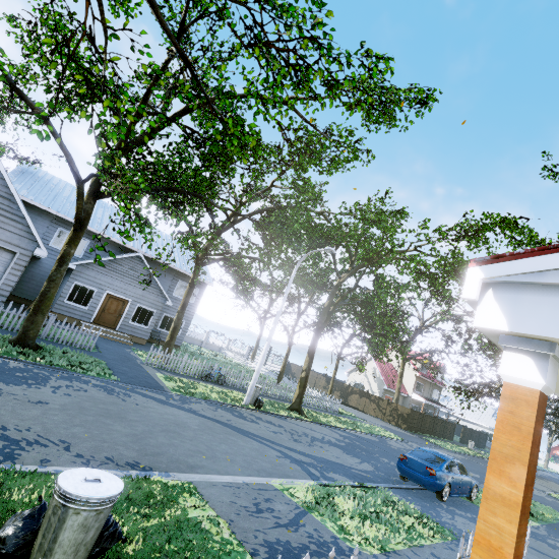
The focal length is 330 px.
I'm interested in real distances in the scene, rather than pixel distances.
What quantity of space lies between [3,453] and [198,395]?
9.71 m

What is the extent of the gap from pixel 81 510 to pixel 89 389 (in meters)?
8.13

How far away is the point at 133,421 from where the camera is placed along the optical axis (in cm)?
899

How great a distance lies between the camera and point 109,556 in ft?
12.8

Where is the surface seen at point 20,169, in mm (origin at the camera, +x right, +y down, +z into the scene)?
(-18373, -7863, 24129)

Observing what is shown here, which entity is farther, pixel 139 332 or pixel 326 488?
pixel 139 332

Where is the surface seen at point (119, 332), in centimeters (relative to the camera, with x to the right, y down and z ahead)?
(-1077, 362, 2266)

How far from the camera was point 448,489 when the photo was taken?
1171 cm

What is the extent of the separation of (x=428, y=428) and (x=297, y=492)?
3422 cm

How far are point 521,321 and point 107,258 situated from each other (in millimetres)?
23917

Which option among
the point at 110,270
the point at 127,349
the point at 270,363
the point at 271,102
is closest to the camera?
the point at 271,102

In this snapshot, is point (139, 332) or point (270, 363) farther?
point (270, 363)

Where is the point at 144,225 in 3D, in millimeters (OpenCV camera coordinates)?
(-4583, -1861, 11388)

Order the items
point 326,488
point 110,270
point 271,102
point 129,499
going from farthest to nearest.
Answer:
point 110,270 → point 326,488 → point 271,102 → point 129,499

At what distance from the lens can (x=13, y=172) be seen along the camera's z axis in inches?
909

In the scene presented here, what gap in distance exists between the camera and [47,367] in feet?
37.0

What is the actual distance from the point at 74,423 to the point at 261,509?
4.60 m

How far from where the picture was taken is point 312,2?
6.59m

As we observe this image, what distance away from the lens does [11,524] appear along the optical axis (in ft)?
11.6

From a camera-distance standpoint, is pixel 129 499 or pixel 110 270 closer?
pixel 129 499

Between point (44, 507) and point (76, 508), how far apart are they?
0.73 metres

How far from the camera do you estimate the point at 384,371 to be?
42.2 metres

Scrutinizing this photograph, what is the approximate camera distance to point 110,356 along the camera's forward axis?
16.1 meters
